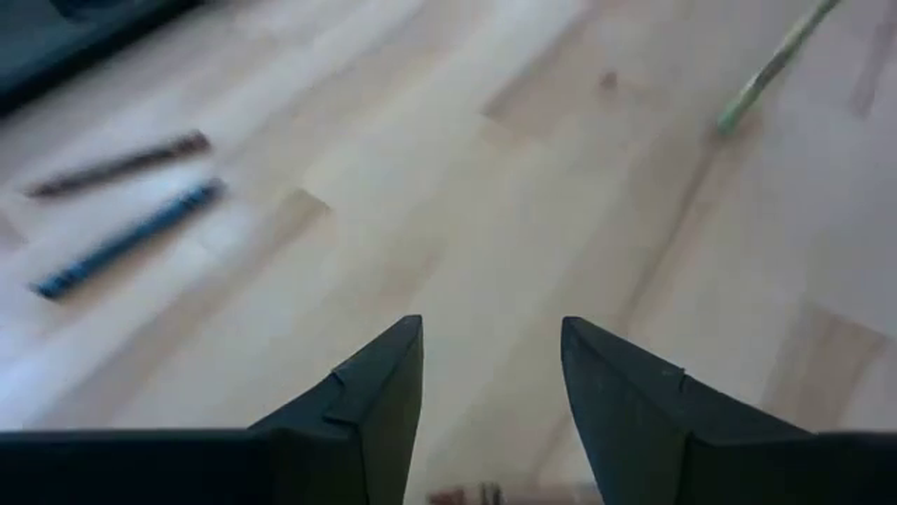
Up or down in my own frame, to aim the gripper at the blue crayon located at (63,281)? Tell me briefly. The gripper should go down.
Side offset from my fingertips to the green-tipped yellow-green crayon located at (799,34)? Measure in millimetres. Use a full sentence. To be in line with the green-tipped yellow-green crayon located at (799,34), the fingertips should slide 207 mm right.
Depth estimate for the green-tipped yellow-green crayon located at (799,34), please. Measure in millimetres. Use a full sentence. The distance from the camera to the green-tipped yellow-green crayon located at (799,34) is 282 mm.
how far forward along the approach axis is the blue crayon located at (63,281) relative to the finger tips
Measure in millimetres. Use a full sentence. Depth-wise, along the approach, the blue crayon located at (63,281) lies in front of the fingers by 90 mm.
